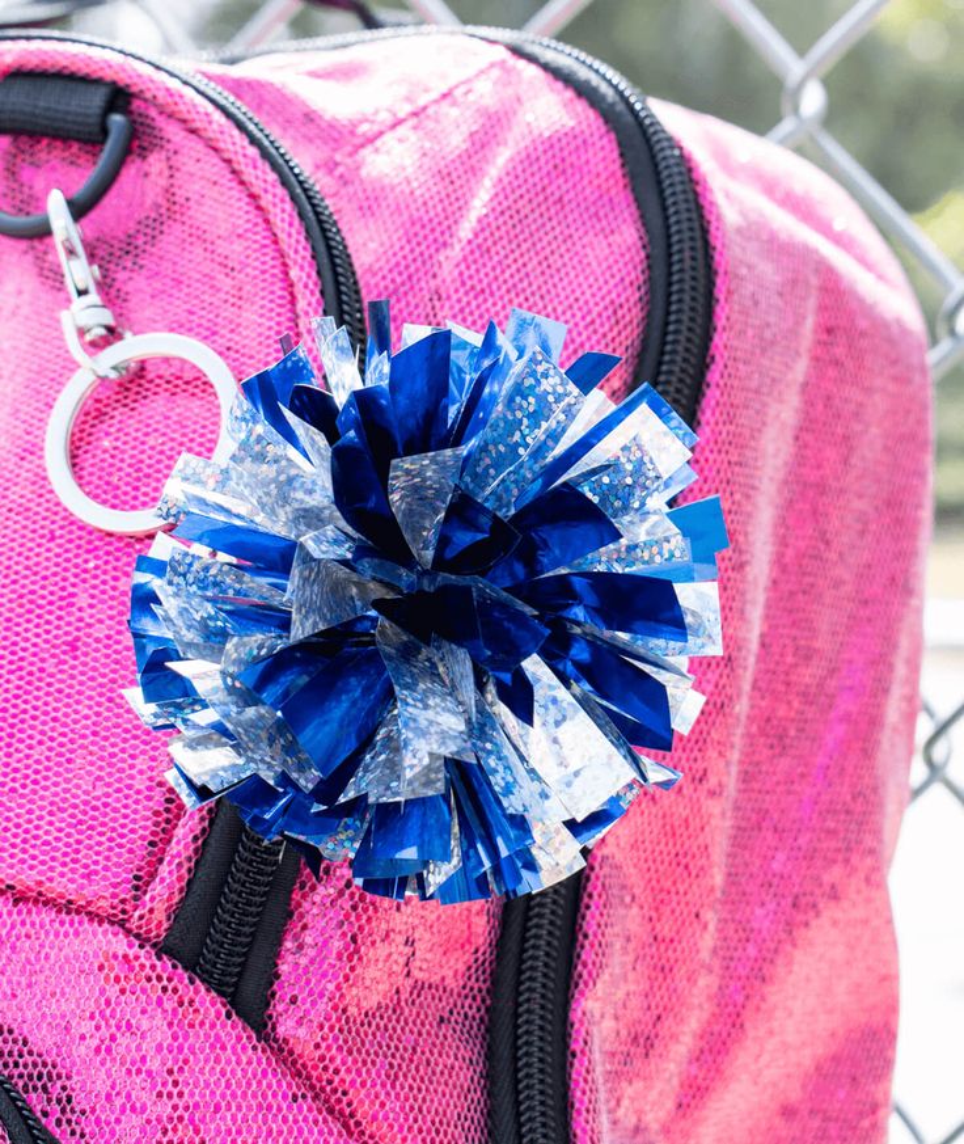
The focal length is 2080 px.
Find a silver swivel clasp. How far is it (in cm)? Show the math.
Position in the image: (79, 286)
Edge pixels: (56, 190), (108, 375)
Span in the image = sqrt((108 - 56)**2 + (375 - 190)**2) = 192 px
Real span ~ 3.2 cm
Distance from the camera = focal length * real span / span in the image = 2080 * 3.2 / 192 = 34.7 cm
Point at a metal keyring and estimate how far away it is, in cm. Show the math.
Position in the image: (80, 395)
Edge pixels: (64, 505), (185, 337)
Span in the image = sqrt((185 - 64)**2 + (505 - 337)**2) = 207 px
Real span ~ 3.3 cm
Distance from the camera = focal length * real span / span in the image = 2080 * 3.3 / 207 = 33.2 cm
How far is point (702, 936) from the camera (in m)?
0.362
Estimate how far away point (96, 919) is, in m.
0.321
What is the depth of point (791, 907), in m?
0.382
